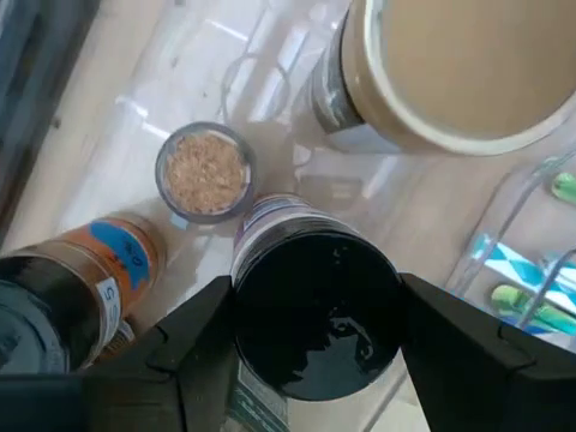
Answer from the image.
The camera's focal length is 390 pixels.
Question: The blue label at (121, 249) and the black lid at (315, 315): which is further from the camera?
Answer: the blue label

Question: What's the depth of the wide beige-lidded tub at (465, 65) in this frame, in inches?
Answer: around 3.5 in

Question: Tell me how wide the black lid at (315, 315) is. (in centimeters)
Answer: around 3.7 cm

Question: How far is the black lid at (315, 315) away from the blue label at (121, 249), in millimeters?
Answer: around 98 mm

